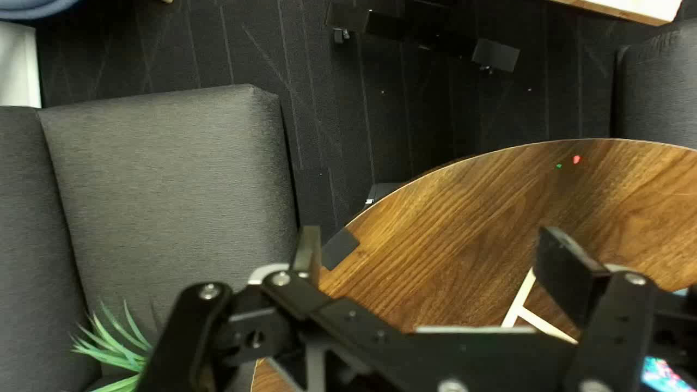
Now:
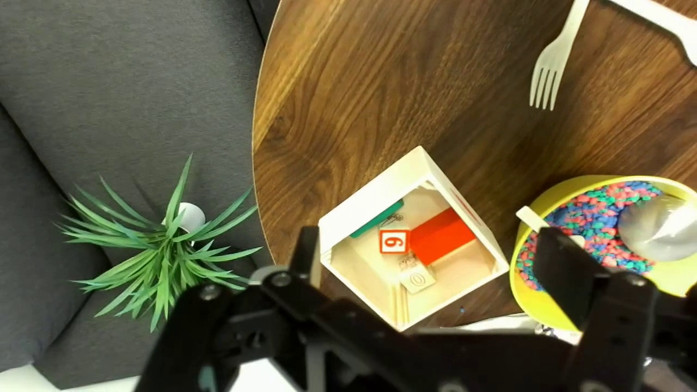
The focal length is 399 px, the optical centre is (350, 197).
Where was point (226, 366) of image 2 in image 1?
on the gripper
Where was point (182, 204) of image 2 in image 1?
hidden
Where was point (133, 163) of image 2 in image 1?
[155, 285]
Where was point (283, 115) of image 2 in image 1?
hidden
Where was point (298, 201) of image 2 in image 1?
out of view
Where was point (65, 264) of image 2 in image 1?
[60, 368]
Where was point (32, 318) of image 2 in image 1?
out of view
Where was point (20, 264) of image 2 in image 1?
[23, 363]
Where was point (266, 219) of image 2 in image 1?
out of view
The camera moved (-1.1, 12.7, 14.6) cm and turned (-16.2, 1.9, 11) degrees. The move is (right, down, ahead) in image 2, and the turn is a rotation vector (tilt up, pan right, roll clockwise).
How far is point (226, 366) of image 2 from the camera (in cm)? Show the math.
Same point in image 1: it moves with the camera, so can't triangulate
Estimated depth ≈ 10.9 cm
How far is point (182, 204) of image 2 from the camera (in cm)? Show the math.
Same point in image 1: hidden, so can't triangulate
Estimated depth ≈ 111.8 cm
